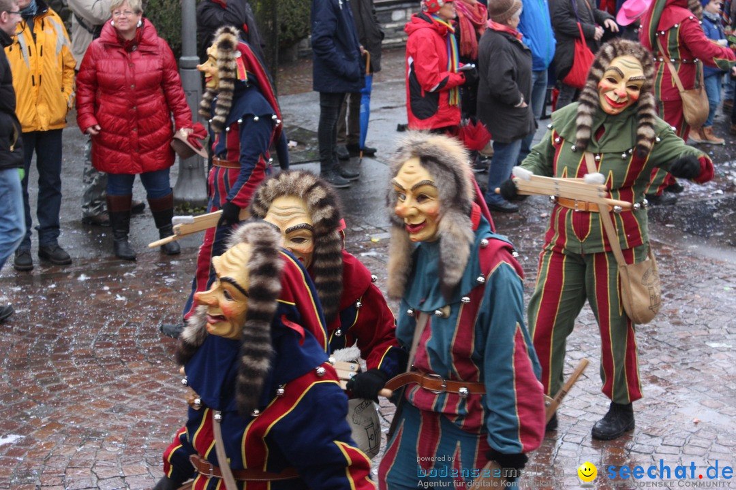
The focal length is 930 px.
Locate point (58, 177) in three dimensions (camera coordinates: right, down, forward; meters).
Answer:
(-2.62, -0.57, 7.93)

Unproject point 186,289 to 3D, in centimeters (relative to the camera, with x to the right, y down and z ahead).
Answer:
(-143, 35, 735)

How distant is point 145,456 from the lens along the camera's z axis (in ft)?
16.3

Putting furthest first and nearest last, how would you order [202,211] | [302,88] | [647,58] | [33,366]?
[302,88]
[202,211]
[33,366]
[647,58]

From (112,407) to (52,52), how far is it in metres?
3.49

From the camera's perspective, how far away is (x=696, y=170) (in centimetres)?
480

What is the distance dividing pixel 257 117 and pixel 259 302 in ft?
10.7

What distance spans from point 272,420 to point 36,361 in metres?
3.66

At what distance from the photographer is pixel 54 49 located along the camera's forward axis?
7.65 m

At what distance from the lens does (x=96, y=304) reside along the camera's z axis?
23.2ft

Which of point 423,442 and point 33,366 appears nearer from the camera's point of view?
point 423,442

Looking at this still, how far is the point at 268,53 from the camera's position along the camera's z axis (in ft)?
35.9

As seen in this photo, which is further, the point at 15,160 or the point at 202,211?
the point at 202,211

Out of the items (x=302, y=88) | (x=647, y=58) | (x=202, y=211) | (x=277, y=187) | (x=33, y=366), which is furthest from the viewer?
(x=302, y=88)

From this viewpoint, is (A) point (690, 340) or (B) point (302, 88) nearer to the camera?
(A) point (690, 340)

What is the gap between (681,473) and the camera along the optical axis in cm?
482

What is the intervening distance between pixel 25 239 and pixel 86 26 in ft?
6.61

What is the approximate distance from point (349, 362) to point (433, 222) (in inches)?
27.2

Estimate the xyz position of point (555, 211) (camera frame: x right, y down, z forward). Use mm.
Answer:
(1034, -186, 5145)

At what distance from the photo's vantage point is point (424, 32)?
8.75m

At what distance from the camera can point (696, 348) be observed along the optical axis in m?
6.34

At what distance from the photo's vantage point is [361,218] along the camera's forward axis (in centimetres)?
897

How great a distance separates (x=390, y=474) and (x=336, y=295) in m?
0.77
